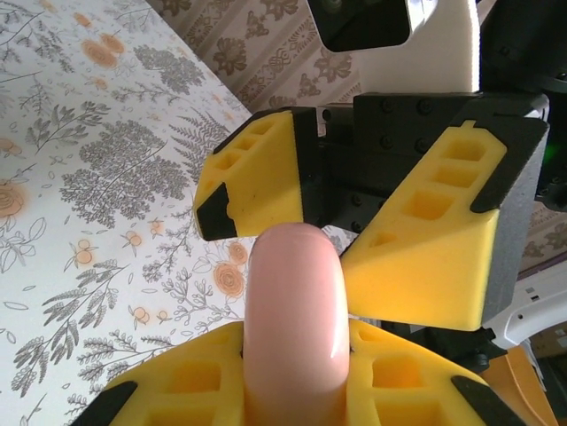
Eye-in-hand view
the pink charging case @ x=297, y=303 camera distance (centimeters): 6
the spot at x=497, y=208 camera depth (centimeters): 8
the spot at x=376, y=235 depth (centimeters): 8
